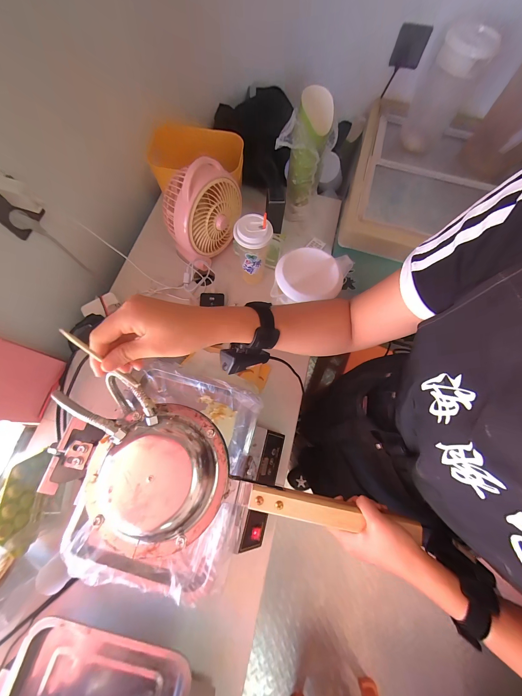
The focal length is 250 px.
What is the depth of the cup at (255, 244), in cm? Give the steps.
Endpoints: (252, 213), (252, 283)
Real size ≈ 18.2 cm
Size in the image = 283 − 213 = 70 px
Depth = focal length × real size / size in the image = 250 × 18.2 / 70 = 65.0 cm
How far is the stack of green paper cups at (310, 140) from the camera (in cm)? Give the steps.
Endpoints: (320, 85), (297, 209)
Real size ≈ 33.2 cm
Size in the image = √((320 − 297)² + (209 − 85)²) = 126 px
Depth = focal length × real size / size in the image = 250 × 33.2 / 126 = 65.9 cm
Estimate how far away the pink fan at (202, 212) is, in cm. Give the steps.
Endpoints: (202, 156), (202, 268)
Real size ≈ 29.5 cm
Size in the image = 268 − 156 = 112 px
Depth = focal length × real size / size in the image = 250 × 29.5 / 112 = 65.8 cm
